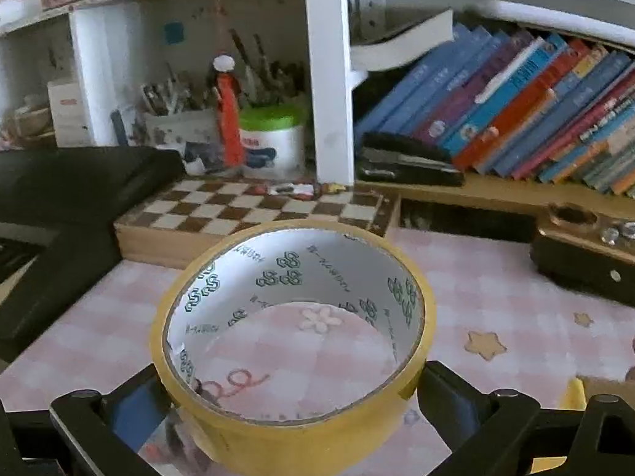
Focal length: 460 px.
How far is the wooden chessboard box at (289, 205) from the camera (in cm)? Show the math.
Real span ≈ 29.9 cm
Endpoints: (115, 234), (385, 190)
Span in pixels = √((385 - 115)² + (234 - 190)²) = 274 px
Distance = focal length · real span / span in pixels = 460 · 29.9 / 274 = 50.2 cm
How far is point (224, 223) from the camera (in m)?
0.452
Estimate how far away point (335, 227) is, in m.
0.147
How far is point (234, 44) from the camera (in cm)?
74.2
